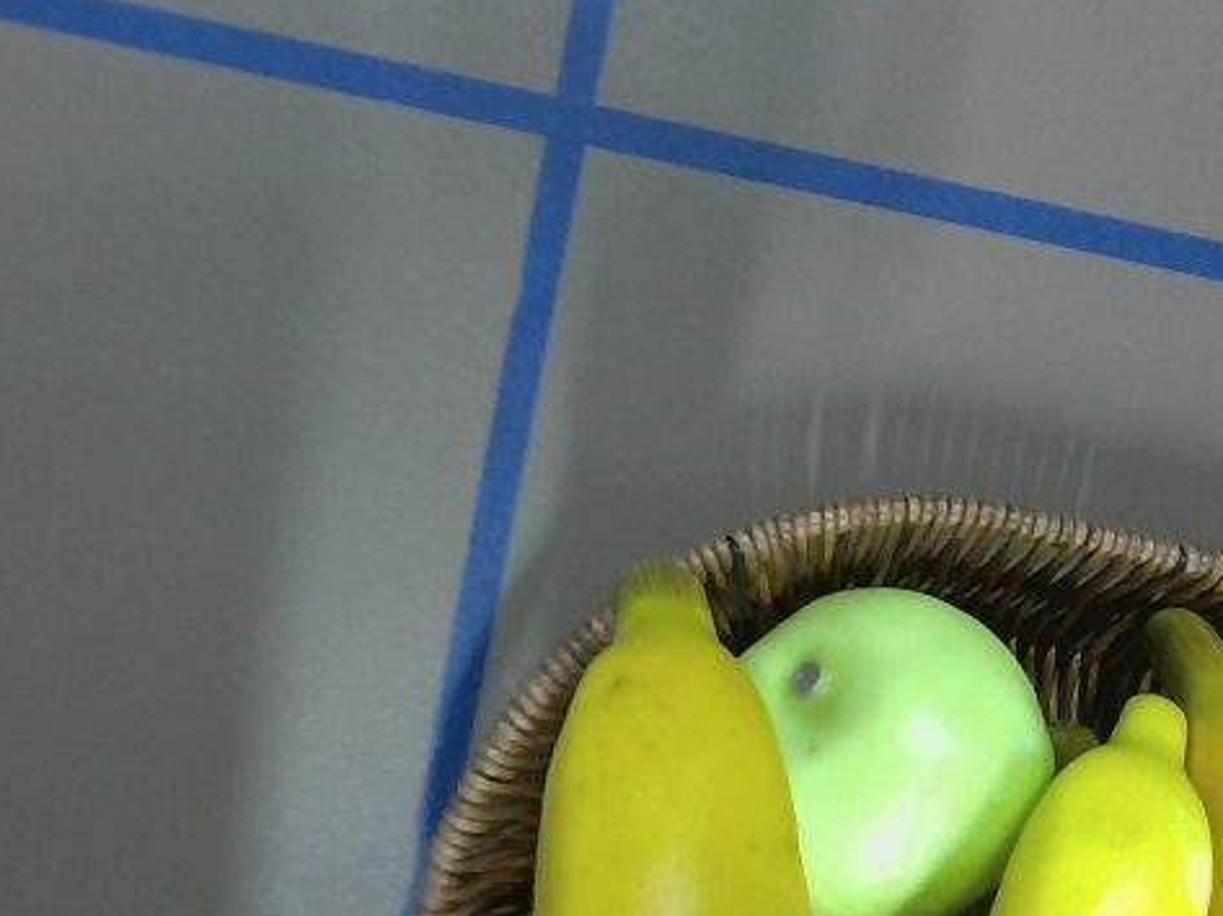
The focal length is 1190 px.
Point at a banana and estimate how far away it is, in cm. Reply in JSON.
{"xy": [668, 873], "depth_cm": 14.8}
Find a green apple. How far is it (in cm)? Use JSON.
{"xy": [911, 720], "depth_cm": 19.5}
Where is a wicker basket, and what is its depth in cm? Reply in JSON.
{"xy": [1066, 588], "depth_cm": 26.2}
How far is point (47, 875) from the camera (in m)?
0.307
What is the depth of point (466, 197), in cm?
30.4
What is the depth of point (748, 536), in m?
0.246
